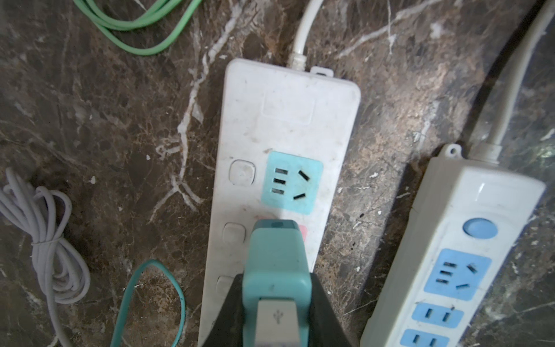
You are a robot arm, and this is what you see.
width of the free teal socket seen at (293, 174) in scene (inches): 1.3
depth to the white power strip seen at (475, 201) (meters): 0.118
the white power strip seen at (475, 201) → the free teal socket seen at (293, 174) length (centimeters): 11.1
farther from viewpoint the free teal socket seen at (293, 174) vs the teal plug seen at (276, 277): free teal socket
